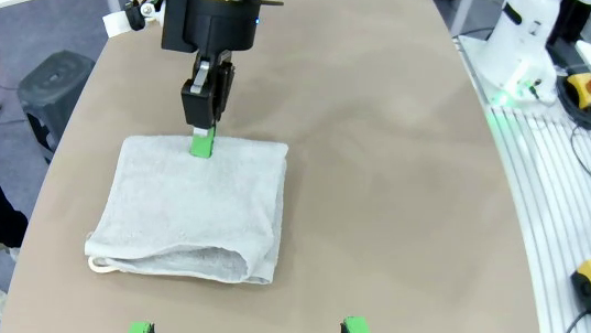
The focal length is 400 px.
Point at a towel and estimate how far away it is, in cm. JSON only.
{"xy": [184, 214], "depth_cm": 42.6}
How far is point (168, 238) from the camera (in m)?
0.413
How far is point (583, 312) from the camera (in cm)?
47.6
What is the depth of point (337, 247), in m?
0.405
